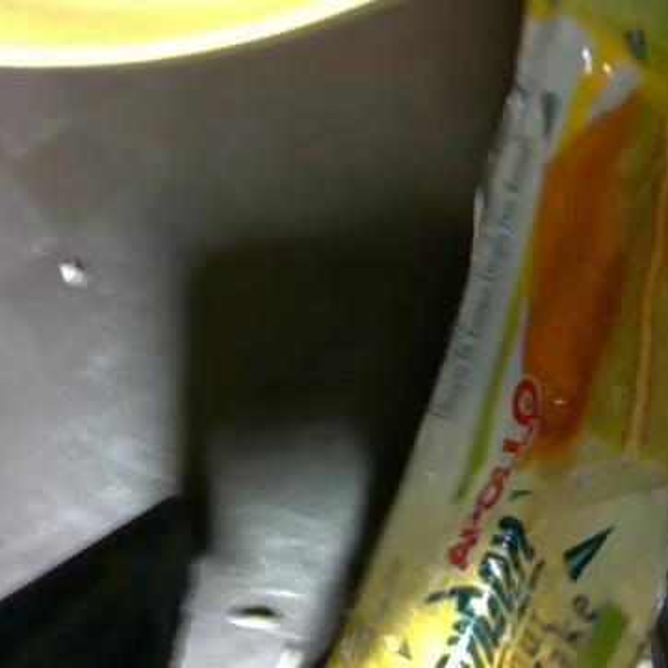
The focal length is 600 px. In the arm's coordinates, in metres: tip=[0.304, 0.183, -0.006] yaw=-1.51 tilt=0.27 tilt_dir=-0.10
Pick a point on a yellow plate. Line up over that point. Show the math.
Yellow plate: pixel (28, 34)
Where the gripper would land: (407, 552)
Error right in the picture ≈ -0.049 m
Error up in the picture ≈ 0.074 m
Picture right, in the arm's axes = (cos(yaw), sin(yaw)) = (cos(-1.51), sin(-1.51)) = (0.061, -0.998)
Picture up, in the arm's axes = (-sin(yaw), cos(yaw)) = (0.998, 0.061)
Move = error right × picture right + error up × picture up = -0.049 × (0.061, -0.998) + 0.074 × (0.998, 0.061) = (0.071, 0.053) m
New position = tip + move = (0.304, 0.183) + (0.071, 0.053) = (0.375, 0.236) m
Length of the move = √(0.071² + 0.053²) = 0.089 m
Lined up before the move (within 0.02 m)? 0.089 ≥ 0.02, so no
